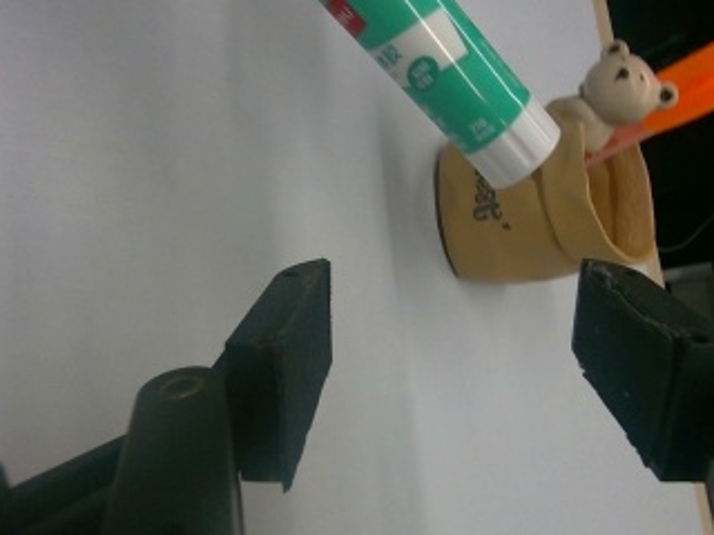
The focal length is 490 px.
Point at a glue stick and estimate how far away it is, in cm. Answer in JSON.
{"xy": [418, 36], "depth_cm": 11.6}
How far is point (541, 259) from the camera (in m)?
0.205
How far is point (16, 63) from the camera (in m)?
0.131
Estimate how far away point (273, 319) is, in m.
0.070
